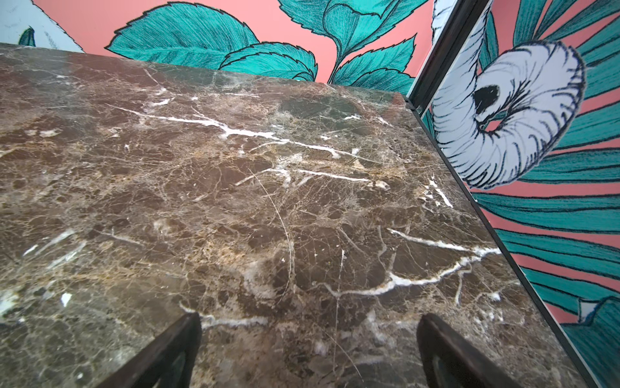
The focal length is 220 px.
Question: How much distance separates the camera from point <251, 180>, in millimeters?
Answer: 223 mm

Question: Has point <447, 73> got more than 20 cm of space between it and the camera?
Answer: yes

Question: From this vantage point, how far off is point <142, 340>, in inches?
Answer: 5.3 in

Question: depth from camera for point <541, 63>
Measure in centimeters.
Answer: 25.5 cm

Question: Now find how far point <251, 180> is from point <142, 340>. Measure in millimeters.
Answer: 141 mm

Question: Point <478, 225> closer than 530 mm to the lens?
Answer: yes

